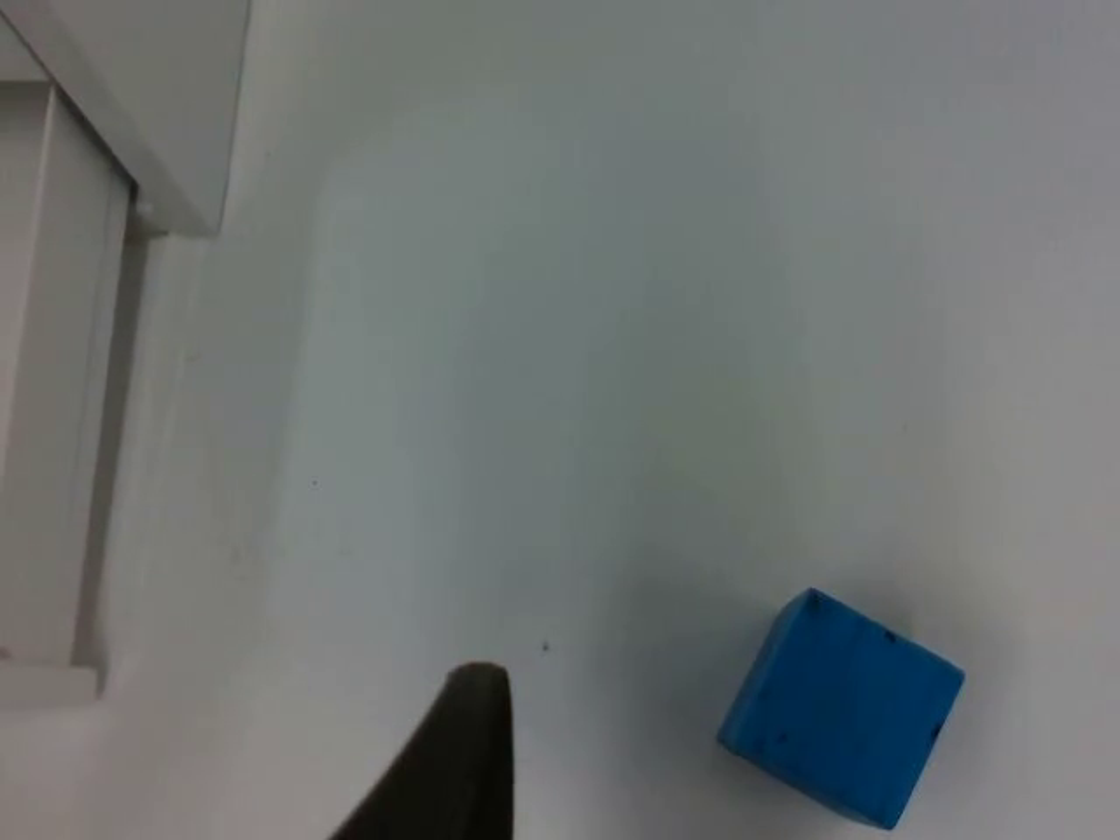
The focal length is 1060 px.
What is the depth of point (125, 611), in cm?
37.0
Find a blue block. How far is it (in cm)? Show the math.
Position in the image: (842, 707)
Endpoints: (801, 790), (885, 627)
Apparent size = sqrt((885 - 801)^2 + (790 - 627)^2) = 183 px
Real size ≈ 5.2 cm
Distance = focal length * real size / apparent size = 1060 * 5.2 / 183 = 30.1 cm
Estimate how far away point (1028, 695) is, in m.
0.351
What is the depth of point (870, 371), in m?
0.386
